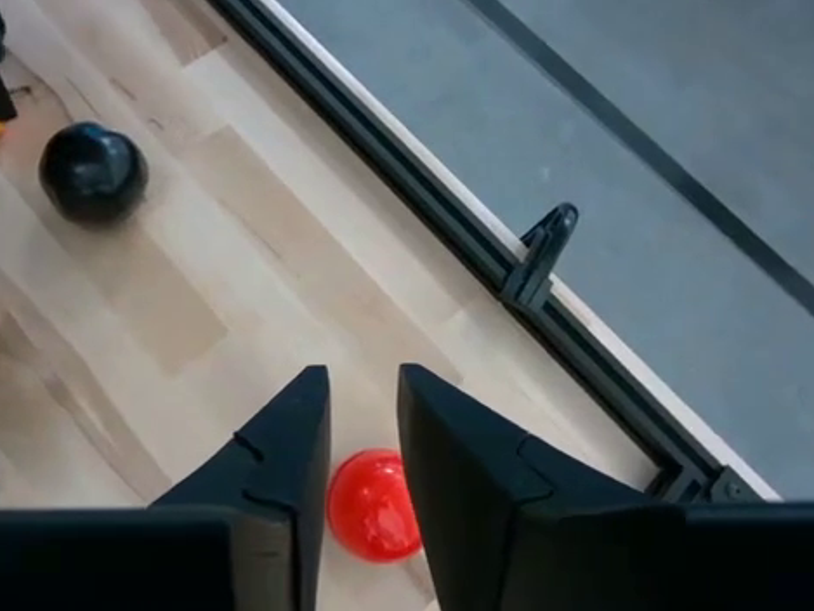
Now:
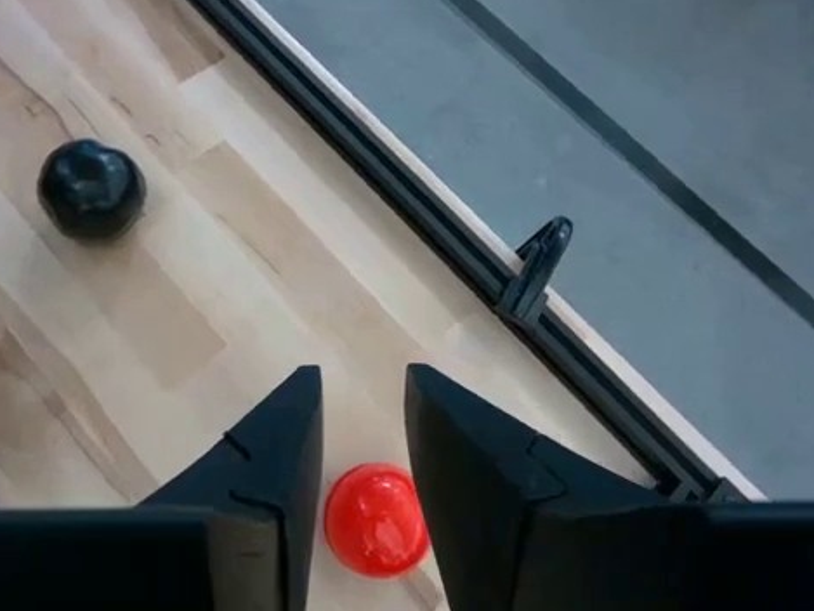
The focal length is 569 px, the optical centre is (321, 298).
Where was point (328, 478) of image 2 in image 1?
[333, 466]
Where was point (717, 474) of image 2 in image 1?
[720, 462]
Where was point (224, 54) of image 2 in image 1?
[227, 37]
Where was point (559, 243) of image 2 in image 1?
[564, 230]
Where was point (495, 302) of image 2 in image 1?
[499, 289]
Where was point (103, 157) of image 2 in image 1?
[105, 140]
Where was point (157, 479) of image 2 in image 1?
[160, 466]
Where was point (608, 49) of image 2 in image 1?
[614, 37]
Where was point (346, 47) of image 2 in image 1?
[349, 34]
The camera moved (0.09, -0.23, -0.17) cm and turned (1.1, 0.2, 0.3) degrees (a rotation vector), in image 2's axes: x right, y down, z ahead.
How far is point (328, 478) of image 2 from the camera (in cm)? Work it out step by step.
Match in image 1: (333, 466)
Lens distortion: small
With the camera's turn undone = (333, 466) rotated by (-1.1, -0.2, -0.3) degrees = (332, 478)
Disparity in x = 332 - 328 = 4 px, too small to triangulate
Depth ≈ 31.1 cm
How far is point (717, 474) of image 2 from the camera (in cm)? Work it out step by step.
Match in image 1: (720, 462)
Lens distortion: small
With the camera's turn undone = (720, 462) rotated by (-1.1, -0.2, -0.3) degrees = (720, 471)
Disparity in x = 720 - 717 = 3 px, too small to triangulate
Depth ≈ 31.9 cm
